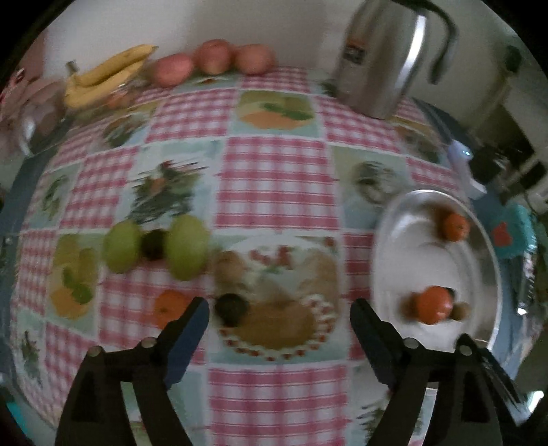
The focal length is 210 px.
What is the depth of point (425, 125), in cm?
30.2
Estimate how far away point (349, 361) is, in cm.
16.1
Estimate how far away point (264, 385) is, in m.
0.15
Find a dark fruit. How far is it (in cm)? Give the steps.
Location: (231, 309)
Opposite edges: (217, 297), (243, 319)
Size in the image = sqrt((243 - 217)**2 + (319 - 297)**2) = 34 px
Actual size ~ 2.7 cm
Distance from the camera = focal length * actual size / size in the image = 210 * 2.7 / 34 = 16.7 cm
